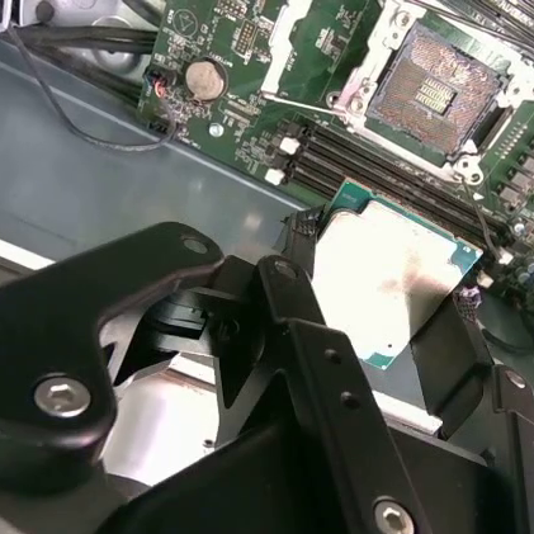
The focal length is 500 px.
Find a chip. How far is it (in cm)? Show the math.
Pixel: (435, 94)
Opposite edges: (390, 68), (481, 118)
Span in the image = √((481 - 390)² + (118 - 68)²) = 104 px
True span ≈ 5.7 cm
Distance = focal length × true span / span in the image = 500 × 5.7 / 104 = 27.4 cm
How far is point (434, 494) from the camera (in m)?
0.08
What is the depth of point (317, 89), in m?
0.27
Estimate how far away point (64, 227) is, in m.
0.19
